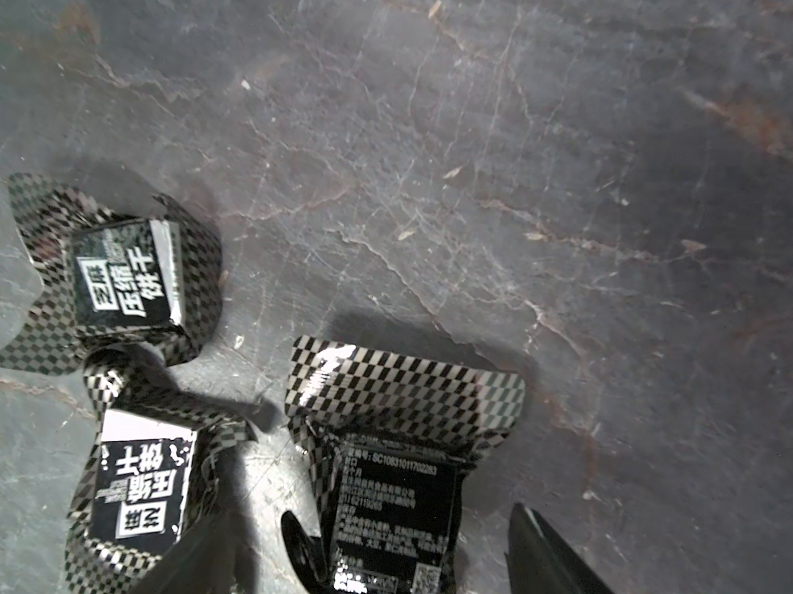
- tip-to-black-silver cookie at (387, 472) offset (centimeters; positive means right and up and forward): +1, +0, +2
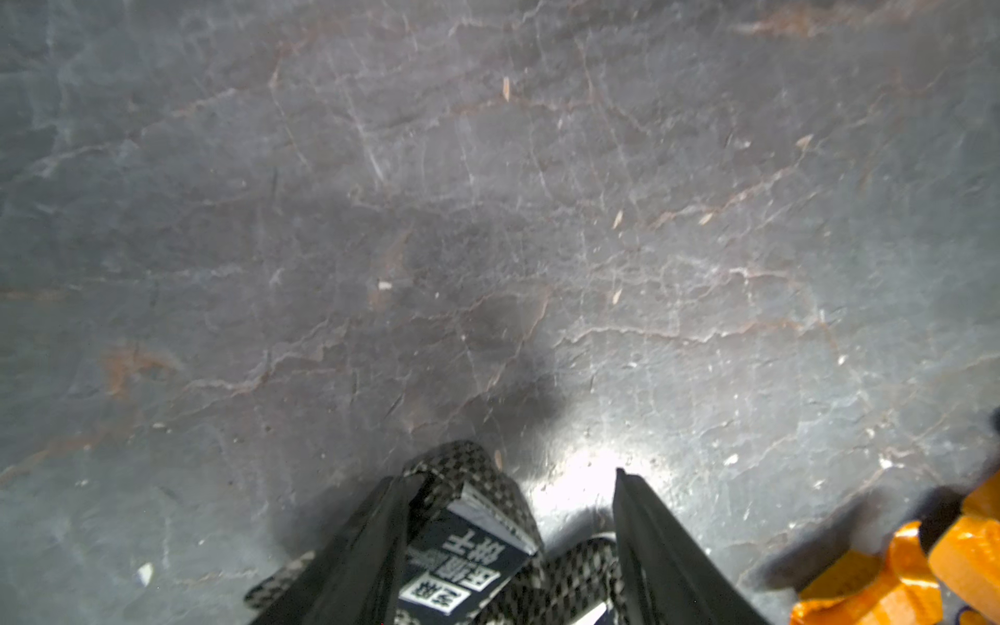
- tip-to-black-silver cookie at (464, 547) offset (centimeters; positive means right and up and forward): -1, -1, -1
